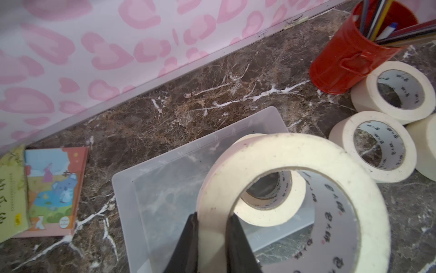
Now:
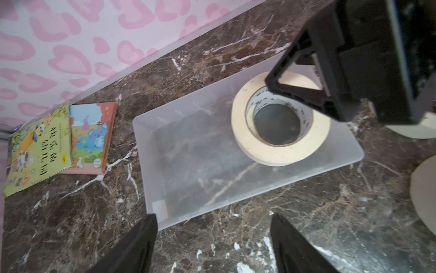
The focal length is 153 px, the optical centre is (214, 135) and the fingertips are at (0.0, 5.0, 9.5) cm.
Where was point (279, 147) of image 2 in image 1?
[265, 211]
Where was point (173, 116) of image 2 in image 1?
[156, 165]
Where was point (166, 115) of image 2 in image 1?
[148, 166]
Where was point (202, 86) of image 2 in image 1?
[185, 130]
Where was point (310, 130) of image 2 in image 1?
[290, 193]
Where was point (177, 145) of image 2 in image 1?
[161, 195]
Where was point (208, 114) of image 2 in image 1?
[192, 161]
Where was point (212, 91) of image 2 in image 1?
[197, 143]
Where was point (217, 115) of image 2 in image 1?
[202, 162]
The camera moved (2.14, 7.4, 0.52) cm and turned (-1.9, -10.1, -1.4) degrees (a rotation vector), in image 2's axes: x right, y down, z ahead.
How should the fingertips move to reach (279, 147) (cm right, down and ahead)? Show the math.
In image 1: (265, 211)
Lens distortion: small, but non-square pixels can throw off triangulation
Estimated depth ≈ 18.5 cm
Right of the camera = (x − centre x) × depth / focal length = (279 − 214) × 18.5 / 153 = 7.9 cm
Down from the camera = (y − centre y) × depth / focal length = (147 − 135) × 18.5 / 153 = 1.5 cm
From the fingertips = (right, down, depth) − fingertips = (7.9, 1.5, 18.5) − (0.0, 5.0, 9.5) = (7.9, -3.5, 9.0) cm
Would closing now pinch that exact spot? no
